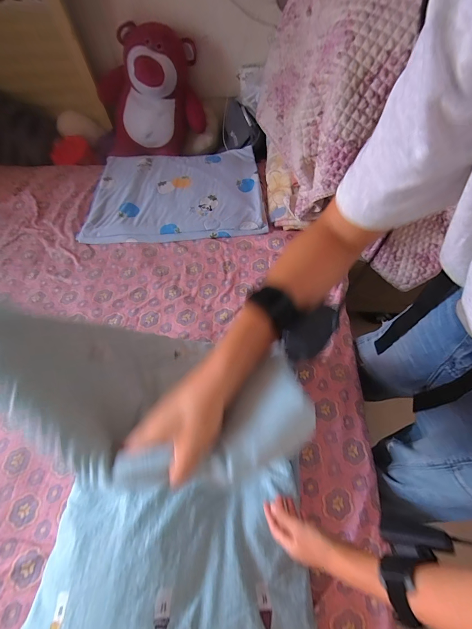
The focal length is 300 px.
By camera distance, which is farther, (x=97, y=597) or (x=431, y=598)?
(x=97, y=597)

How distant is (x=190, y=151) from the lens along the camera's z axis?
4.640 feet

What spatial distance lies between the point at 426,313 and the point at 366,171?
360mm

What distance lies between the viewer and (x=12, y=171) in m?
1.314

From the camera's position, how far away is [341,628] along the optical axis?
47.2 centimetres

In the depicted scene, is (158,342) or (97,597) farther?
(158,342)

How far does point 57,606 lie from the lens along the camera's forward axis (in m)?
0.426

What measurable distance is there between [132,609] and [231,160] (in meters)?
1.332

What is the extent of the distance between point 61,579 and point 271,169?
45.70 inches

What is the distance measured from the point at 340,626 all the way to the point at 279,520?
0.243 m

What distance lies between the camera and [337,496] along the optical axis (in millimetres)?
577

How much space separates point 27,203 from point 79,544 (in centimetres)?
114.8

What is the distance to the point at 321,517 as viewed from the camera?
55.4cm

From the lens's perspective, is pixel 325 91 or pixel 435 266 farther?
pixel 435 266

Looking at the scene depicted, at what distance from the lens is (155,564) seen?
443mm

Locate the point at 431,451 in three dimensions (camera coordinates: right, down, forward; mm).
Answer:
(340, 238, 514)

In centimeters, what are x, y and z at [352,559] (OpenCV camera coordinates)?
(13.2, 27.8, 33.6)

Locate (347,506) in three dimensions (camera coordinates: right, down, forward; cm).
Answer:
(21.3, 36.7, 56.7)

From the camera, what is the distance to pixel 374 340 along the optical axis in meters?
0.693

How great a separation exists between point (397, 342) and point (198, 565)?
1.754ft

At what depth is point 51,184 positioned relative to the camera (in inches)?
47.54

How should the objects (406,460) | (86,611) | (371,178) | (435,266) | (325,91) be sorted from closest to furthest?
(371,178), (86,611), (406,460), (325,91), (435,266)

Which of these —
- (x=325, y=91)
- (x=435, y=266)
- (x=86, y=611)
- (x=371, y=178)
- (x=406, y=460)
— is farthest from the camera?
(x=435, y=266)
